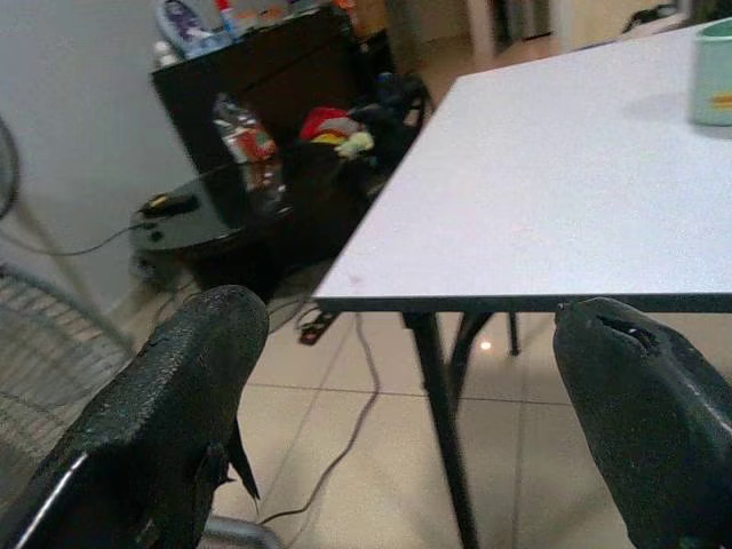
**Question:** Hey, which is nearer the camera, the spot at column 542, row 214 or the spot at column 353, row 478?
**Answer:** The spot at column 542, row 214

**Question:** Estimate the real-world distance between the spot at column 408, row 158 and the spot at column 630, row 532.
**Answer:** 55.6 cm

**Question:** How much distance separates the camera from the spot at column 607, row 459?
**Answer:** 7.9 cm

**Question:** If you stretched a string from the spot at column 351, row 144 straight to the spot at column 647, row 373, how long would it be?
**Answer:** 137.7 cm

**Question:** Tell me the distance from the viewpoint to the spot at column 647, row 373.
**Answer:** 7.0 cm

